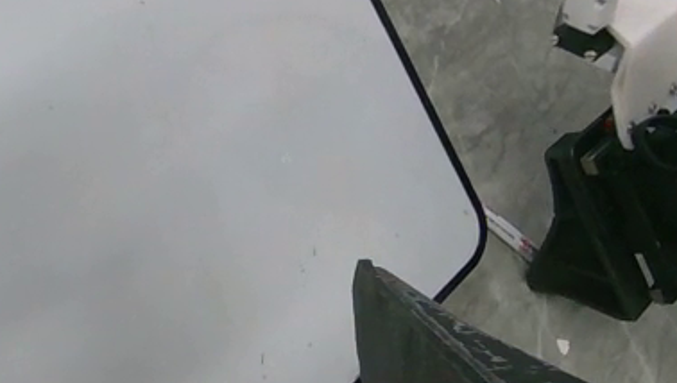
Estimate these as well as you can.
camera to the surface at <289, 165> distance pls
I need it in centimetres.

The range from the camera to the surface at <289, 165> is 36.8 cm.

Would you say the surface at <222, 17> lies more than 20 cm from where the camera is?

Yes.

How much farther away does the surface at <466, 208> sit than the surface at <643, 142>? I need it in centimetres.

The difference in camera distance, the surface at <466, 208> minus the surface at <643, 142>, is 5.9 cm.

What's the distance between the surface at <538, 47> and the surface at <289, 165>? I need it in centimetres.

The distance separating the surface at <538, 47> and the surface at <289, 165> is roughly 29.8 cm.

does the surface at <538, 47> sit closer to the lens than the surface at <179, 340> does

No.

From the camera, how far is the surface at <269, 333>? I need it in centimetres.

The photo places the surface at <269, 333> at a depth of 36.3 cm.

